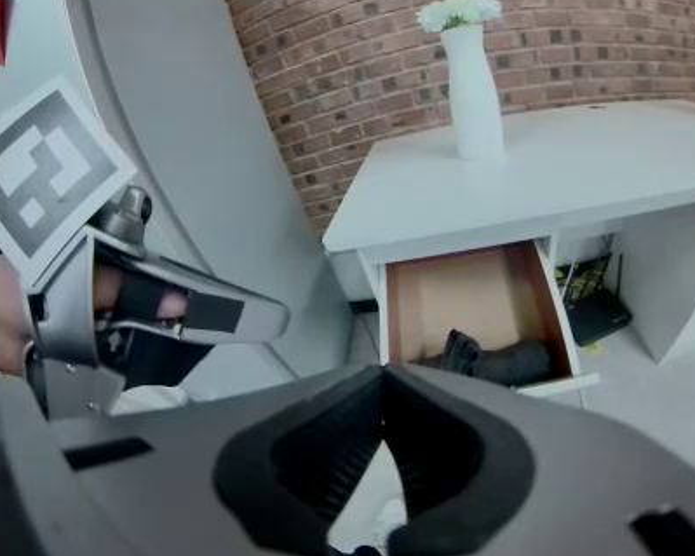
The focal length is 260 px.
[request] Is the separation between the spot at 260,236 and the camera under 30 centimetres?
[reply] no
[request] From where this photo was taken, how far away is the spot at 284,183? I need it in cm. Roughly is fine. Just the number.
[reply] 83
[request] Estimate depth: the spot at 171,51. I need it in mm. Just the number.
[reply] 382
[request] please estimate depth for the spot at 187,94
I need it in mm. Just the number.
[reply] 444
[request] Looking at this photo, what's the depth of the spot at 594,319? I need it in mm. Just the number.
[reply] 730
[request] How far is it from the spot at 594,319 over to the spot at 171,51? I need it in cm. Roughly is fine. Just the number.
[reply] 148
